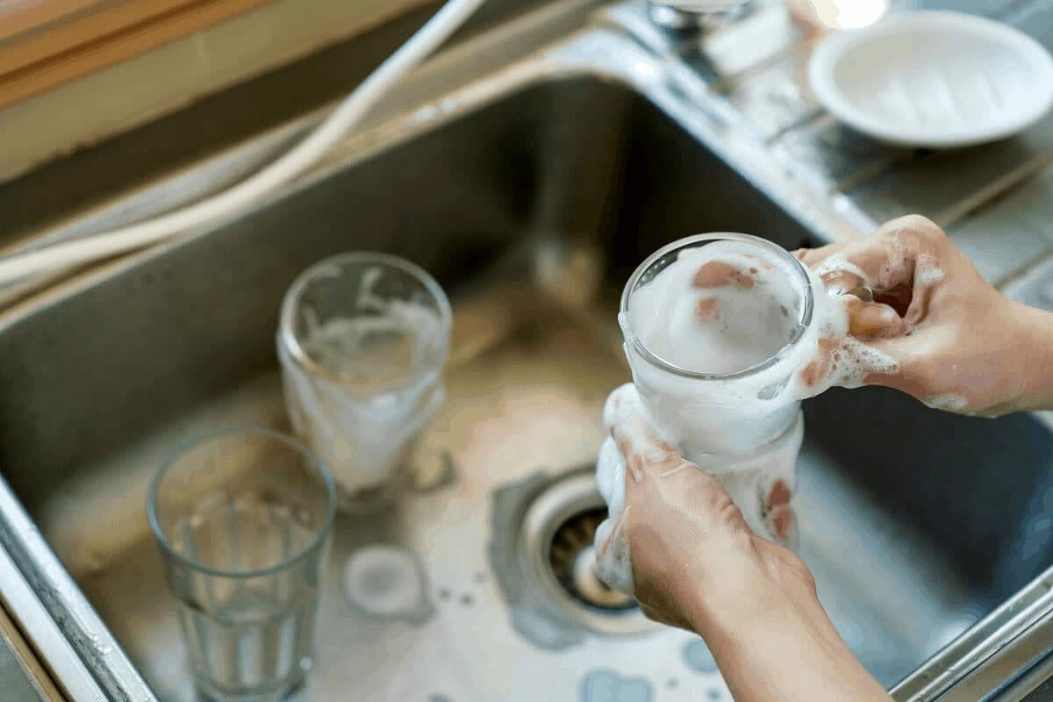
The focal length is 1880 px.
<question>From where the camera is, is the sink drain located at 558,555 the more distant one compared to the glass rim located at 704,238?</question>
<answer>Yes</answer>
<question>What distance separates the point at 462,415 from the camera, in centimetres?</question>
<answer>103.1</answer>
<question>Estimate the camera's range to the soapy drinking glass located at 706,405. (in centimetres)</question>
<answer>69.9</answer>
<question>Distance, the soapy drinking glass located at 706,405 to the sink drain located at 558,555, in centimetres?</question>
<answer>30.3</answer>
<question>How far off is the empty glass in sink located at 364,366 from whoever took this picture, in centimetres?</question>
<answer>101.8</answer>
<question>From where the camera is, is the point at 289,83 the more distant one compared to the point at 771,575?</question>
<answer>Yes</answer>
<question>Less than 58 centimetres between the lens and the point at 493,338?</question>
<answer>No</answer>
